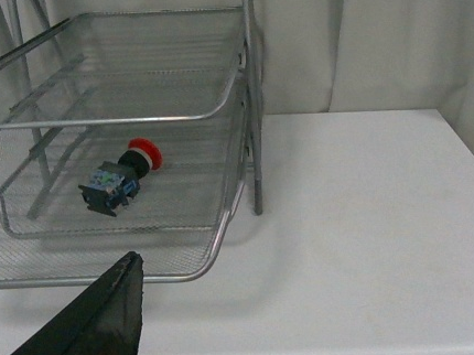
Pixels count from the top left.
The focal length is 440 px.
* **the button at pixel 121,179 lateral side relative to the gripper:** left
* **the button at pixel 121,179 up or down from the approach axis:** down
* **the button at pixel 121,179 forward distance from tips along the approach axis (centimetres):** 34.9
